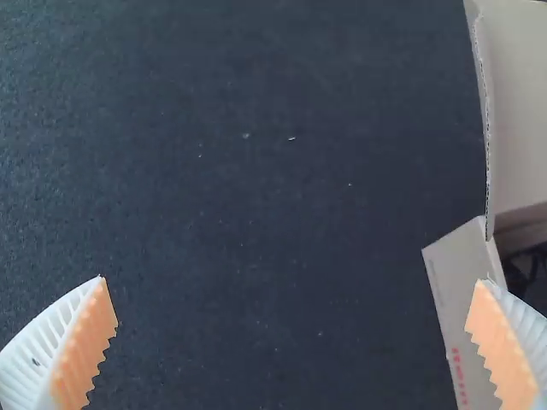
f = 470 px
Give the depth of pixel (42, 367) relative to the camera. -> 8.6 cm.
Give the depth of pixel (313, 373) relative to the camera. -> 28.2 cm.
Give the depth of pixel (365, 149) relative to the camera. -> 33.6 cm.
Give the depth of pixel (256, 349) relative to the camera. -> 28.3 cm.
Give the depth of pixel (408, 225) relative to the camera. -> 32.2 cm.
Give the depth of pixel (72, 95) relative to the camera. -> 32.1 cm.
